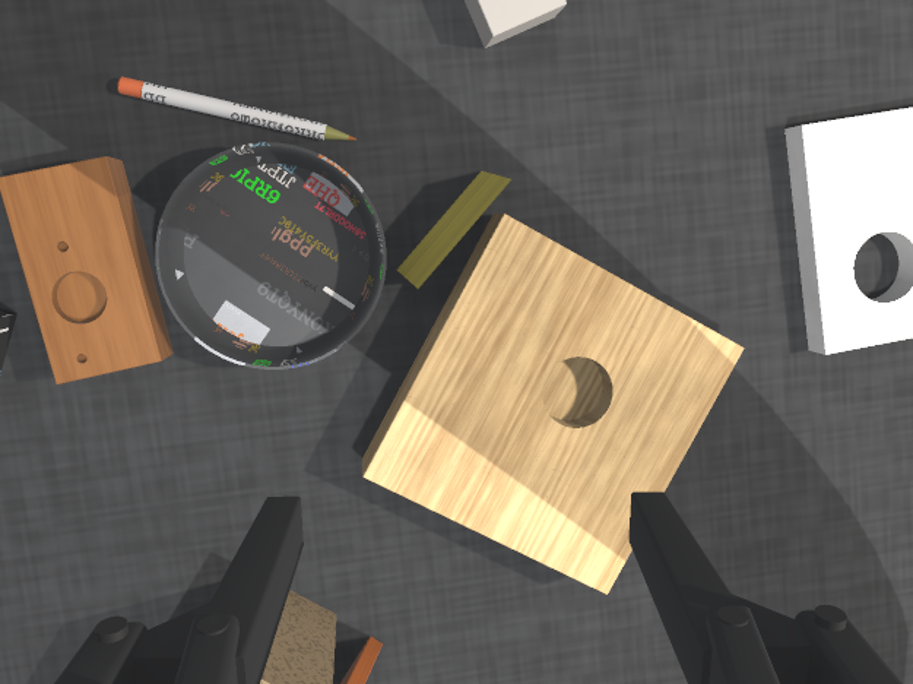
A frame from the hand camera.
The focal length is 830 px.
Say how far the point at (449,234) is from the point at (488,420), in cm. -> Around 11 cm
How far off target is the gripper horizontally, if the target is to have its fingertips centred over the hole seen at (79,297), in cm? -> Around 18 cm
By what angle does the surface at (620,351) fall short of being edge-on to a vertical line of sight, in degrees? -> Around 90°
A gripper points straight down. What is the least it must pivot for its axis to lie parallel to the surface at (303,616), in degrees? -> Around 0°
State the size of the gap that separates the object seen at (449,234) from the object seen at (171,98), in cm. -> Around 7 cm
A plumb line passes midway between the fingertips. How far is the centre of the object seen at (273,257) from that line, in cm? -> Around 8 cm
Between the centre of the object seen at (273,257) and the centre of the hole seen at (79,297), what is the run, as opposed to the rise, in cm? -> Around 11 cm
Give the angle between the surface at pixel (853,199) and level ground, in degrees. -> Around 0°
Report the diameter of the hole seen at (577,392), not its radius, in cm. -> Around 4 cm
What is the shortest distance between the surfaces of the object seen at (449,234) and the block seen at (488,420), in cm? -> Around 1 cm
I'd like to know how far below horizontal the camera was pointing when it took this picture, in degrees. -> Around 80°
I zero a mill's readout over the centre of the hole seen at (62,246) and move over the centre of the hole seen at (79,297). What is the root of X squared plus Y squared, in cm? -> Around 3 cm
